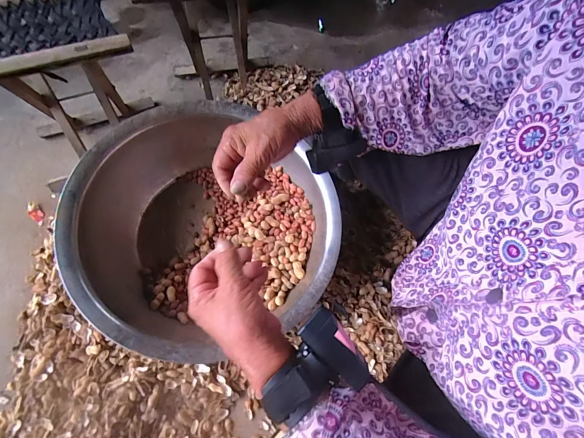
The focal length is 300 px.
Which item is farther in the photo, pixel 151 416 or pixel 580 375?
pixel 151 416

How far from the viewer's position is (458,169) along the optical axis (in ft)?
1.337

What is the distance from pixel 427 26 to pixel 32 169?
1.240m

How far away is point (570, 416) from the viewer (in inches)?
7.14

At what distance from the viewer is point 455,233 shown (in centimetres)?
30.5

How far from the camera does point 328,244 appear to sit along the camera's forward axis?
21.13 inches

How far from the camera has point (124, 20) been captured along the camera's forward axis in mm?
1073

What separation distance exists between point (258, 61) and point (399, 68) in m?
0.729

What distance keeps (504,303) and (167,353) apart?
422 mm

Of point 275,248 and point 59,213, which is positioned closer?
point 59,213

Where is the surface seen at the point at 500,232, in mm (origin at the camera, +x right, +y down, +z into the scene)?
(175, 11, 250)

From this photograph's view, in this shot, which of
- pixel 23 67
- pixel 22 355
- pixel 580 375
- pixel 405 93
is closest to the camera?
pixel 580 375

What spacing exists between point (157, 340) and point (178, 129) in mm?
385

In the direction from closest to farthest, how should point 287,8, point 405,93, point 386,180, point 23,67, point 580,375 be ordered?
1. point 580,375
2. point 405,93
3. point 386,180
4. point 23,67
5. point 287,8

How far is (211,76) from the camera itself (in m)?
0.953

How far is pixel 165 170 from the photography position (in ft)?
2.133

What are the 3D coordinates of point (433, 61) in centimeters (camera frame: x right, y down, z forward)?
(15.1, -16.8, 31.9)

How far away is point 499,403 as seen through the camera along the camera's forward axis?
0.732 ft

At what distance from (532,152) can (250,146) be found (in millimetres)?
258

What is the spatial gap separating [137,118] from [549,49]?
0.566 meters

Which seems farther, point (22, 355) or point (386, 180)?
point (22, 355)

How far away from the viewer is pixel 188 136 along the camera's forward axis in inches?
24.02

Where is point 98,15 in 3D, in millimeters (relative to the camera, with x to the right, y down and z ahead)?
(-392, -413, 605)
